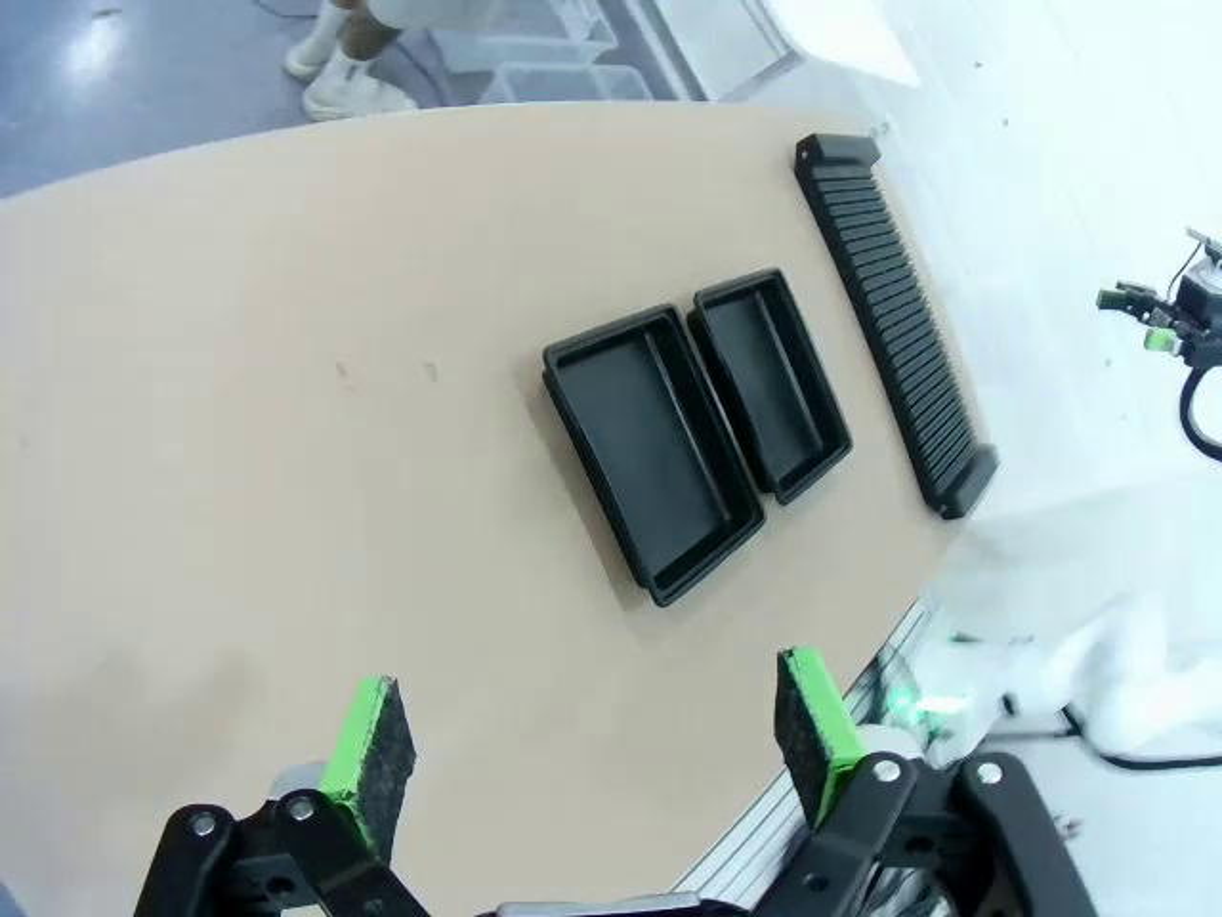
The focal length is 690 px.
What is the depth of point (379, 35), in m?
1.175
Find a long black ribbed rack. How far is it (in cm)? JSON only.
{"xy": [833, 167], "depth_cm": 75.5}
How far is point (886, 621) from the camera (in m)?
0.683
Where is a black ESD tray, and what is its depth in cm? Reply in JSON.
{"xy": [631, 392], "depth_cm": 51.2}
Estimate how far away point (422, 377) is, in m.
0.412
